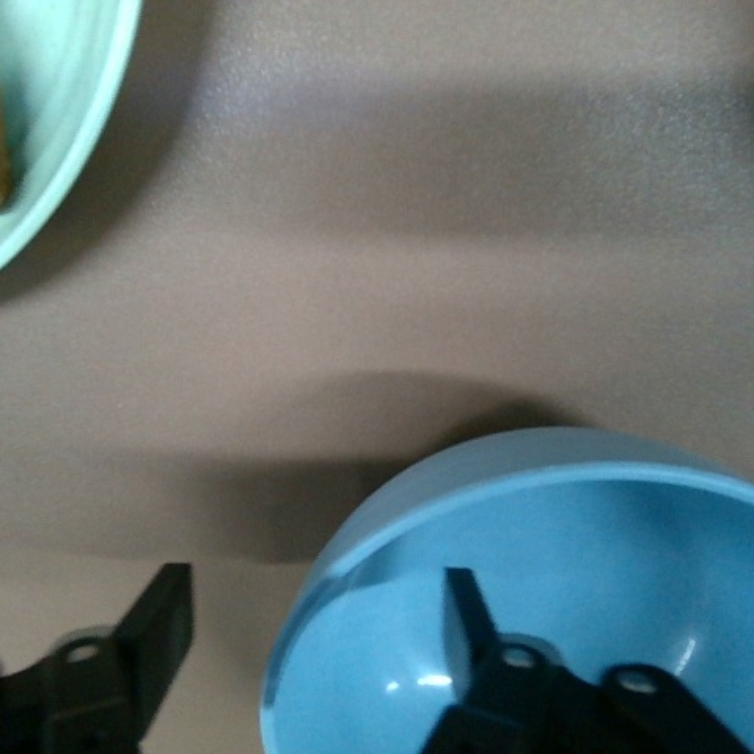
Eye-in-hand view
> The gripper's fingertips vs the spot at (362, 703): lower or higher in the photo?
Higher
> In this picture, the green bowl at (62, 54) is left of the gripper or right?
Left
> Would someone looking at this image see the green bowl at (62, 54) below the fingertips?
No
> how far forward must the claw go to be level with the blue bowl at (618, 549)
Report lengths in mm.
13 millimetres
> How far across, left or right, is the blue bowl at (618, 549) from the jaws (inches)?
Right by 3.4 inches
